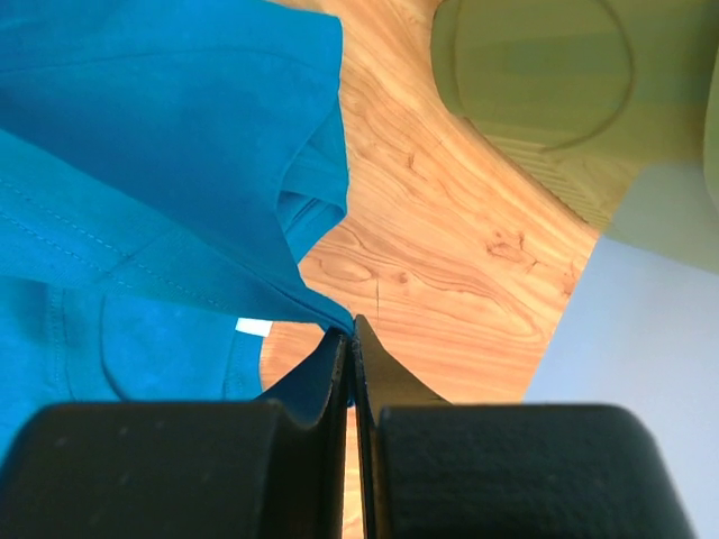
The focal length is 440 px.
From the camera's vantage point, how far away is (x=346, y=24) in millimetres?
231

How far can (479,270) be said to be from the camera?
14.45 inches

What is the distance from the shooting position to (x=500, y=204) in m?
0.356

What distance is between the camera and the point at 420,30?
259mm

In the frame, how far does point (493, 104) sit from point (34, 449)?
10.14 inches

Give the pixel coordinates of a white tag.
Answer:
[253, 327]

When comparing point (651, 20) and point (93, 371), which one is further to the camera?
point (93, 371)

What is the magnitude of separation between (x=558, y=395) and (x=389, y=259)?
0.345 m

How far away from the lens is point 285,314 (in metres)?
0.156

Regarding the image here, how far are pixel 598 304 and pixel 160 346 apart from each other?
0.486m

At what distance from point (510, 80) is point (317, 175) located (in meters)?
0.111

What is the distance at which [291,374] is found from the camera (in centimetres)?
9.4

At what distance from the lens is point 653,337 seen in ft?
1.535

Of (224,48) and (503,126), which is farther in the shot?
(503,126)

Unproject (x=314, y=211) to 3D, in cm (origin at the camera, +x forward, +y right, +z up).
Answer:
(24.5, -2.3, 3.1)

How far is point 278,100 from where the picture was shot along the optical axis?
0.213 metres

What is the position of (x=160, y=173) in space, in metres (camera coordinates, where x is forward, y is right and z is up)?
(0.195, -0.087, 0.042)

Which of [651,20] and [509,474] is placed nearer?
[509,474]
